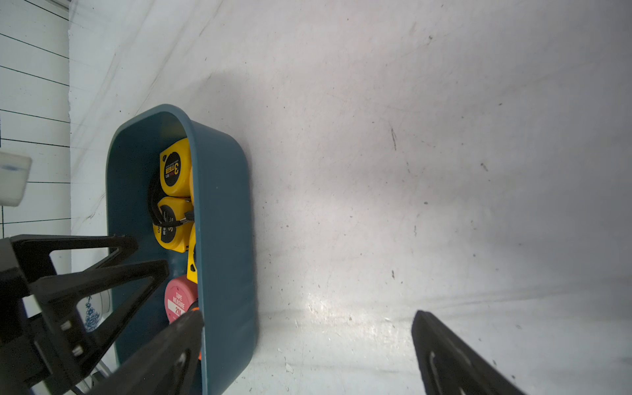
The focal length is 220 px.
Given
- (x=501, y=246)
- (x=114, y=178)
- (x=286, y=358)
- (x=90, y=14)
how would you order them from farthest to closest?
(x=90, y=14) > (x=114, y=178) > (x=286, y=358) > (x=501, y=246)

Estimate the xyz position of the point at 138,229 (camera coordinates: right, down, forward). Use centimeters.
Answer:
(-19.5, 3.4, 25.6)

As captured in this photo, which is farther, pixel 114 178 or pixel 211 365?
pixel 114 178

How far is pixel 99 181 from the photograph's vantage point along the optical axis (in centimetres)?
42.7

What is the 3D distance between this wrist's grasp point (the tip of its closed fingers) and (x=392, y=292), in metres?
0.081

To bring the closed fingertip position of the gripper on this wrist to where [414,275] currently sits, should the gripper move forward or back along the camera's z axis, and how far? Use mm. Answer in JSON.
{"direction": "forward", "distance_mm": 49}

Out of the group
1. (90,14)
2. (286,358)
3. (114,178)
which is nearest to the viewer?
(286,358)

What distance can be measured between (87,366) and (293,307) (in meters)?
0.137

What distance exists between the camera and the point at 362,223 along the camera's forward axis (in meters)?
0.161

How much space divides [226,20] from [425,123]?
226mm

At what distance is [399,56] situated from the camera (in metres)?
0.146

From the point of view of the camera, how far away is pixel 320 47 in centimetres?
17.6

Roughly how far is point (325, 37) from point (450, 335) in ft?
0.631

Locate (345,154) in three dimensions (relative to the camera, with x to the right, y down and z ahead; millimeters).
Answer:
(29, -30, 167)

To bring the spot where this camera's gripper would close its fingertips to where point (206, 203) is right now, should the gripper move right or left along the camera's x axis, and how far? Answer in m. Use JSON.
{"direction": "left", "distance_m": 0.073}

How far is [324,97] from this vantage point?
0.573 feet

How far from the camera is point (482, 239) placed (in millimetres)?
125

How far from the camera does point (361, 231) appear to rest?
161 mm

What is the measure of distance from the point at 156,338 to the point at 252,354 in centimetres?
17.6

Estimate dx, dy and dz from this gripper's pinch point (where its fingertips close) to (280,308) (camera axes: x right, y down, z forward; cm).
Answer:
(-2.5, 4.4, 10.6)

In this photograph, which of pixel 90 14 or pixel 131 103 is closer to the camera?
pixel 131 103

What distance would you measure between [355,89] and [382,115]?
2.9 cm

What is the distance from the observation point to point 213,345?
6.35 inches

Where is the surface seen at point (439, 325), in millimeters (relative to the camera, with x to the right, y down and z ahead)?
(50, 45, 83)

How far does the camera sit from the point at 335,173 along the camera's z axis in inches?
6.73

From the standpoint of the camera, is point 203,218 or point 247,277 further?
point 247,277

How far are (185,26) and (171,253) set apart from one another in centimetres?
26.3
